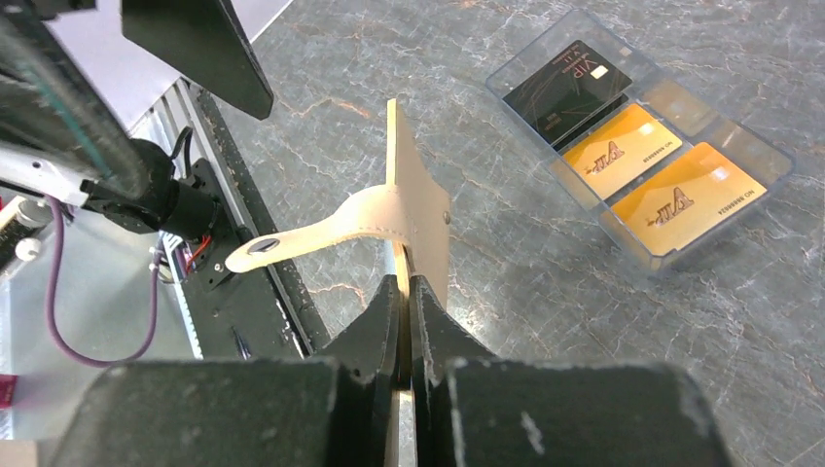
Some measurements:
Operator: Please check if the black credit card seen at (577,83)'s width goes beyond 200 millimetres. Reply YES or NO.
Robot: NO.
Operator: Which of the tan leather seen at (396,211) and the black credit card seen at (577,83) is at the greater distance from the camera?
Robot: The black credit card.
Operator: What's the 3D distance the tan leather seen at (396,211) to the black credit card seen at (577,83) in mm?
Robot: Approximately 282 millimetres.
